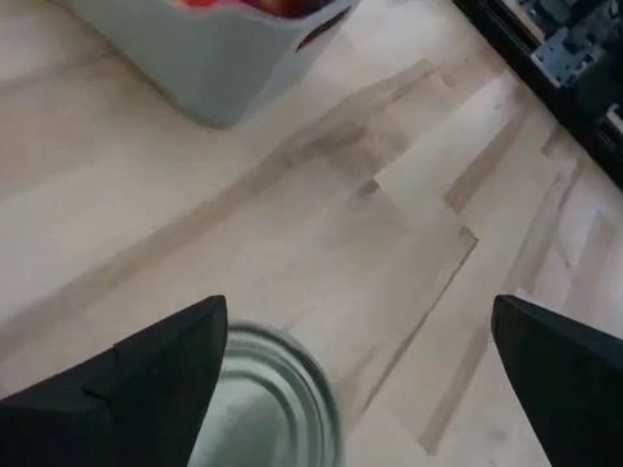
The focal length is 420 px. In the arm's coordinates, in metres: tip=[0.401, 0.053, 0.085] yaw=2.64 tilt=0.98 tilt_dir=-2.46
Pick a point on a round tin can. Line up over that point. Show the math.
Round tin can: at (271, 422)
Going straight down, the gripper lands at: (239, 380)
Gap right in the picture ≈ 0.017 m
Gap up in the picture ≈ -0.016 m
Picture right, in the arm's axes = (cos(yaw), sin(yaw)) = (cos(2.64), sin(2.64)) = (-0.877, 0.481)
Picture up, in the arm's axes = (-sin(yaw), cos(yaw)) = (-0.481, -0.877)
Move = gap right × picture right + gap up × picture up = 0.017 × (-0.877, 0.481) + (-0.016) × (-0.481, -0.877) = (-0.007, 0.022) m
Goal = tip + move = (0.401, 0.053) + (-0.007, 0.022) = (0.394, 0.075) m
Length of the move = √((-0.007)² + 0.022²) = 0.023 m
Lined up before the move (within 0.02 m)? 0.023 ≥ 0.02, so no
